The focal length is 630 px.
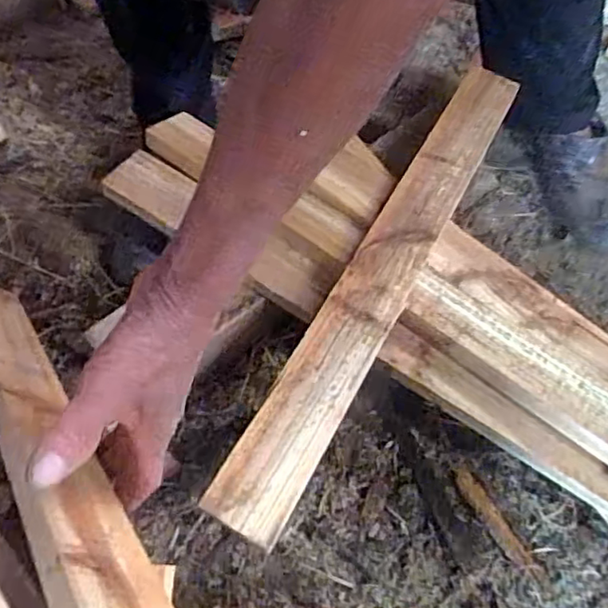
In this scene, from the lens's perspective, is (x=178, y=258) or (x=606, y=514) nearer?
(x=178, y=258)

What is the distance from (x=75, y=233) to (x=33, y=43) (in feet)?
1.033

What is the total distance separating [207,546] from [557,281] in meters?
0.414

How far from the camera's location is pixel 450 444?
0.532 metres

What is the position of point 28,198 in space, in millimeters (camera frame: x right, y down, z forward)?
(-292, -112, 667)

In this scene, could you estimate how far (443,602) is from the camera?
47.1 cm

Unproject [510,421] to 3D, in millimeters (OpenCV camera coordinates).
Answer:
(154, 88, 470)

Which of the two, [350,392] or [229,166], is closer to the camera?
[229,166]

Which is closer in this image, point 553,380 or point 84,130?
point 553,380

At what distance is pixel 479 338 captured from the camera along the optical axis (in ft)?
1.598

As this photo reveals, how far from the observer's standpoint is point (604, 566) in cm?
49.4

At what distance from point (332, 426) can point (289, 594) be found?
14.4 cm

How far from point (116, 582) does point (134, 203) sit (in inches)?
13.34

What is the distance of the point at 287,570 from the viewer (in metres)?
0.478

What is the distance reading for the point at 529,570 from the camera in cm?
49.2

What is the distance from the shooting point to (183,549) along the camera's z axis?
0.464 meters

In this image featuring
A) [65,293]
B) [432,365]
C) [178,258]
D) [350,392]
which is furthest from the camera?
[65,293]

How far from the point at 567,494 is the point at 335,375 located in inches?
8.72

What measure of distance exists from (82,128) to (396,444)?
19.58 inches

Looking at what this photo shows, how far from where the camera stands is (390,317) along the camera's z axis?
0.466m

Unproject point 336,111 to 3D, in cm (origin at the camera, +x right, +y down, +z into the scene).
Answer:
(1.3, -7.9, 26.0)

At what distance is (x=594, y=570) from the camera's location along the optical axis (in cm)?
48.9

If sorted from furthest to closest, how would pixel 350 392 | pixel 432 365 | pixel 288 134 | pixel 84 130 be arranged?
pixel 84 130, pixel 432 365, pixel 350 392, pixel 288 134
